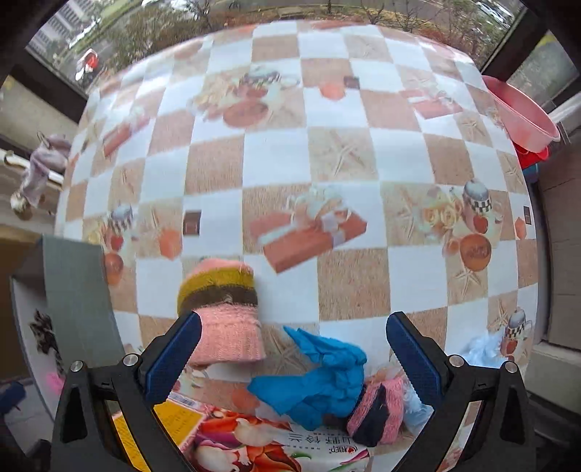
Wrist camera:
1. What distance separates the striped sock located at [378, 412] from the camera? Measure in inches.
Looks like 5.5 in.
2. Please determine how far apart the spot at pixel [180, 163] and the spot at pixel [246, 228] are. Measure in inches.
4.4 in
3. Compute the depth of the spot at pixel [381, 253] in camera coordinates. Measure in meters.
I'd say 0.190 m.
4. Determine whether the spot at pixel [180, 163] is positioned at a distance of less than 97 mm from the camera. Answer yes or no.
No
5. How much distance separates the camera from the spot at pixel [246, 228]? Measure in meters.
That's 0.200 m.
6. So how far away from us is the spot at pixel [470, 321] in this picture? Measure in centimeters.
I'd say 17.4 cm.
